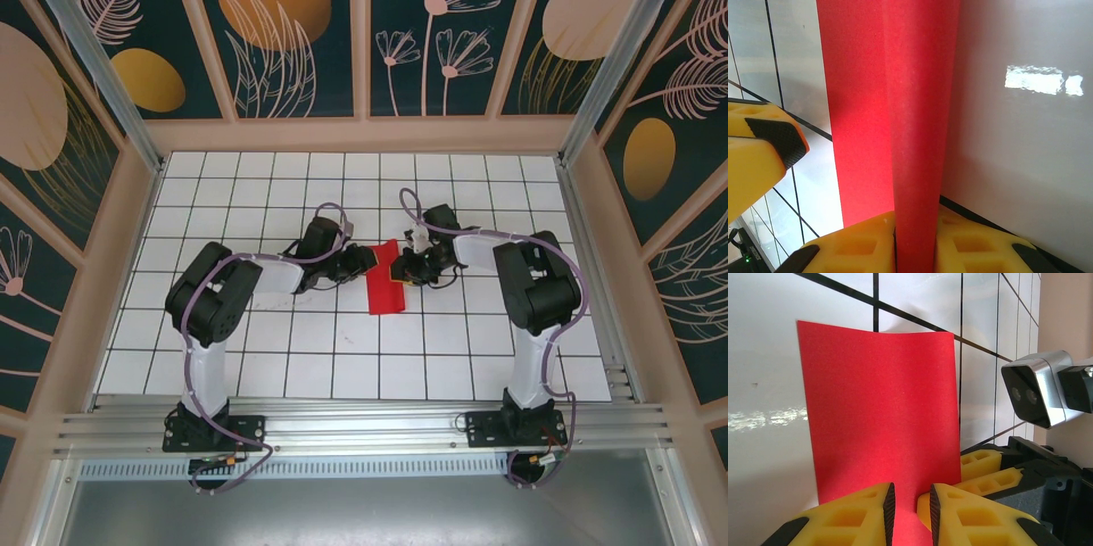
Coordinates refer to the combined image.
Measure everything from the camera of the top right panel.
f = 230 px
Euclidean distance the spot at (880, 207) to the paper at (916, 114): 0.08 m
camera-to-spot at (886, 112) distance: 0.09 m
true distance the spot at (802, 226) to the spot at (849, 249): 0.17 m
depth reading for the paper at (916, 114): 0.05 m
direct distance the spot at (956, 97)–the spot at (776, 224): 0.30 m
